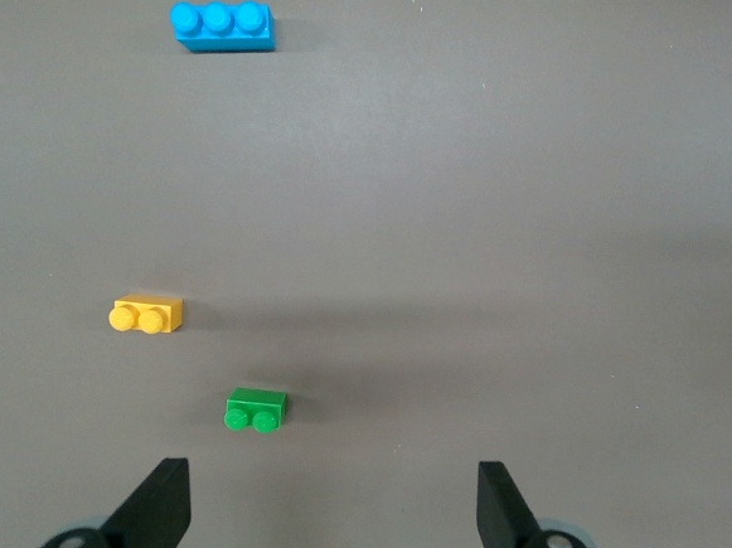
Suppose the yellow block @ (137,311) is rotated so it points at the green brick @ (260,410). Does it then point left or right in the camera's view? -> Right
Suppose the green brick @ (260,410) stays put and the yellow block @ (137,311) gets nudged away from it. Seen from the camera, does the yellow block @ (137,311) slide right or left? -> Left
If this picture were rotated 90 degrees clockwise, which of the yellow block @ (137,311) or the green brick @ (260,410) would be further left? -> The green brick
